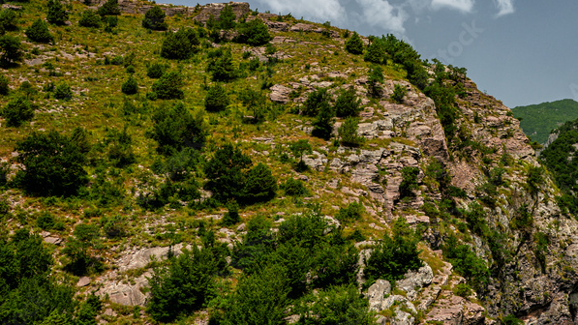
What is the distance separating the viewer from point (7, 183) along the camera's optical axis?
2354 inches

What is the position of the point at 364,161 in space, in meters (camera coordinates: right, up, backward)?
(9.74, 0.18, -68.73)

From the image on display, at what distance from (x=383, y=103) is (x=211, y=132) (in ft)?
81.0

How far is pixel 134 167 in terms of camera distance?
65.7 meters

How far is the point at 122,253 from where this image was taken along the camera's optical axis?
54.9m

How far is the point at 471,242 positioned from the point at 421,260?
1942 centimetres

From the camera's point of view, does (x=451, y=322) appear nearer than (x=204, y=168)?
Yes

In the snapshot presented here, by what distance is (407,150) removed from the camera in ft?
231

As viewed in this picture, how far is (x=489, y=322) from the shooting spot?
54376 millimetres

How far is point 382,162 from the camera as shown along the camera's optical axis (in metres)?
68.9

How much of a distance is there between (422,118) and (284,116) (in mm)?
19808

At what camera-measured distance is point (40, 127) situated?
2662 inches

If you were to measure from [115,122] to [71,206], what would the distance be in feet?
56.0

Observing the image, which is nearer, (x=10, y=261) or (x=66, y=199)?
(x=10, y=261)

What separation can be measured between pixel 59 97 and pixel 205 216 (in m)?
28.7

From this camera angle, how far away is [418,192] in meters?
67.9

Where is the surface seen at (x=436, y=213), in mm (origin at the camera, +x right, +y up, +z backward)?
(18811, -6491, -67236)

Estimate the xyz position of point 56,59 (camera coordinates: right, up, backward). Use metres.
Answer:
(-32.75, 14.64, -83.03)

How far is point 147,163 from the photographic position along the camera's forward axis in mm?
66726

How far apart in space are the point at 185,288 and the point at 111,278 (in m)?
7.97

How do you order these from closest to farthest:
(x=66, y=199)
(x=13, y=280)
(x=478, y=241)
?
1. (x=13, y=280)
2. (x=66, y=199)
3. (x=478, y=241)

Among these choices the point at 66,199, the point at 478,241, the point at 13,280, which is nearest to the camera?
the point at 13,280
